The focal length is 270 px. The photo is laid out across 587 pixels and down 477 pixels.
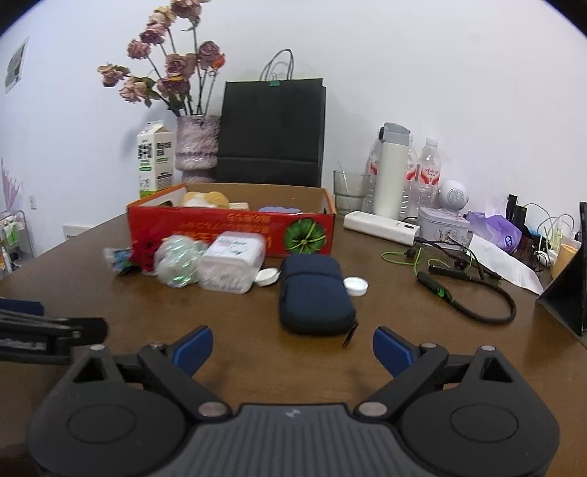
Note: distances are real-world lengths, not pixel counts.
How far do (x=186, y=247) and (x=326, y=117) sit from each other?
0.54m

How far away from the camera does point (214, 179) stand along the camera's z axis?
2.272 ft

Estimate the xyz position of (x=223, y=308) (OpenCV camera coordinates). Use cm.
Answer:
(-7.3, 4.6, 27.8)

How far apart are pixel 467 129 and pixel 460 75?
15.8cm

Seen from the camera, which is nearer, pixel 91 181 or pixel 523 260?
pixel 523 260

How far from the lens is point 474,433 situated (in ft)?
0.13

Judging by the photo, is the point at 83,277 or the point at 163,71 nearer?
the point at 83,277

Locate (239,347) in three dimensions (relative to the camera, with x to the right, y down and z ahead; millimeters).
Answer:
(-47, 72, 227)

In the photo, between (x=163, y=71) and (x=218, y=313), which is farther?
(x=163, y=71)

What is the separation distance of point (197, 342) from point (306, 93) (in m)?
0.59

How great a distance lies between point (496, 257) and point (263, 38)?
2.562ft

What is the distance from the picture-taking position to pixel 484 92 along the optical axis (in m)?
0.49

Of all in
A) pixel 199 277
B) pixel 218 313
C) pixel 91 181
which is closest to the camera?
pixel 218 313

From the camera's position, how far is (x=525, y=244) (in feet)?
1.78

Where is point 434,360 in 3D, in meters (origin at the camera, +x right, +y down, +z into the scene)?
(0.046, 0.031, 0.077)

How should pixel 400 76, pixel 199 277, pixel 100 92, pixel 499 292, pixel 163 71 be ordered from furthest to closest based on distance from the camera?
1. pixel 100 92
2. pixel 163 71
3. pixel 400 76
4. pixel 499 292
5. pixel 199 277

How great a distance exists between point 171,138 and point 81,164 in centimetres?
64.5

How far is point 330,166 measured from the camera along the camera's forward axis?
0.69m

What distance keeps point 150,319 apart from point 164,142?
54.0 cm

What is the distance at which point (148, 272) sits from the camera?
323 millimetres

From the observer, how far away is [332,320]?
0.767 ft

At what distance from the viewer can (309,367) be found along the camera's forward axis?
211mm

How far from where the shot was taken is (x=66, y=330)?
0.11m
